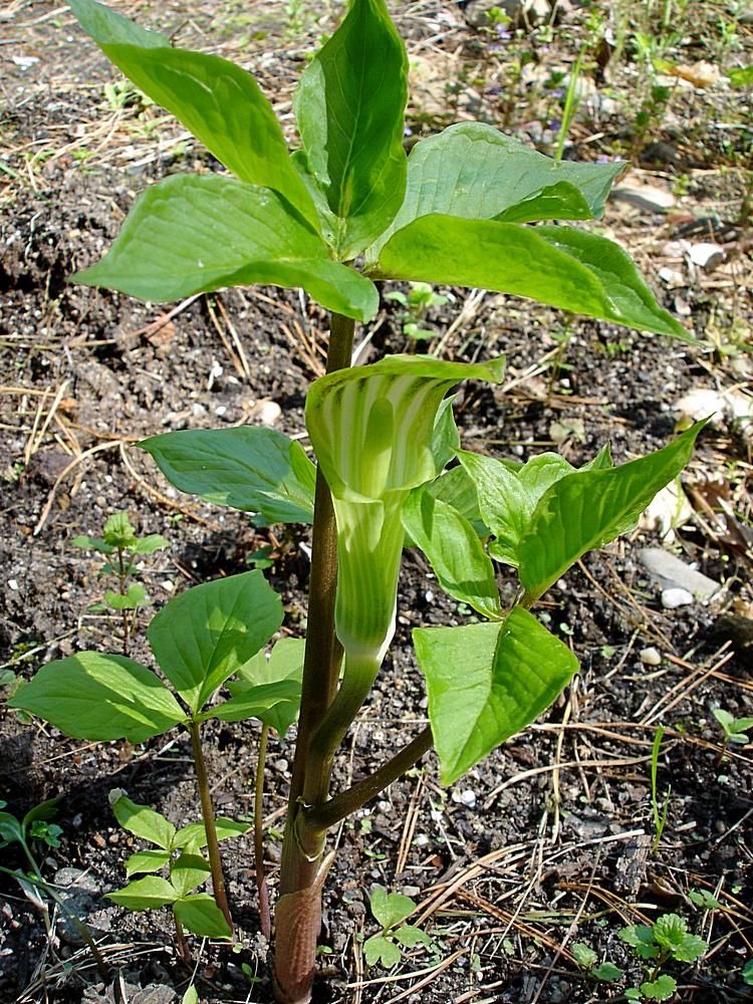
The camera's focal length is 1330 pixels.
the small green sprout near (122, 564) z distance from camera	66.0 centimetres.
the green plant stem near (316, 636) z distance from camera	42.2 centimetres.
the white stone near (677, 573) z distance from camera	72.5 centimetres.
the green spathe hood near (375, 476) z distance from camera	38.4 centimetres.
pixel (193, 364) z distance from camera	81.2 centimetres.
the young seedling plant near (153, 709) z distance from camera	47.0 centimetres.
